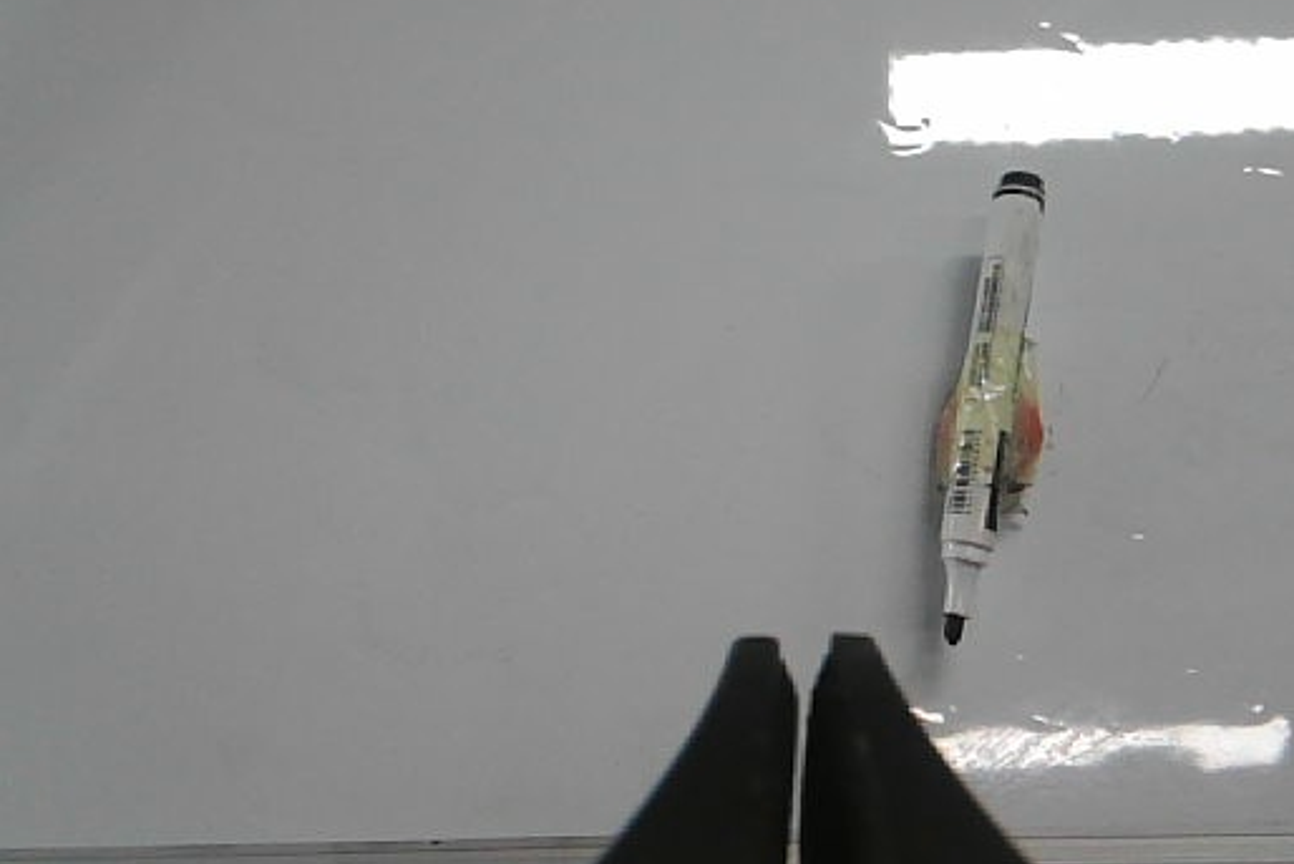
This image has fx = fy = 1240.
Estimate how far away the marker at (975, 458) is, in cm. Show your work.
Physical size ≈ 13.9 cm
Opposite edges: (947, 640), (1021, 172)
Size in pixels = √((1021 − 947)² + (640 − 172)²) = 474 px
Depth = focal length × physical size ÷ size in pixels = 1240 × 13.9 ÷ 474 = 36.4 cm
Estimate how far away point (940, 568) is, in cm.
34.8
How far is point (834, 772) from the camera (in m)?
0.090
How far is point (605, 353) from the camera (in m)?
0.368
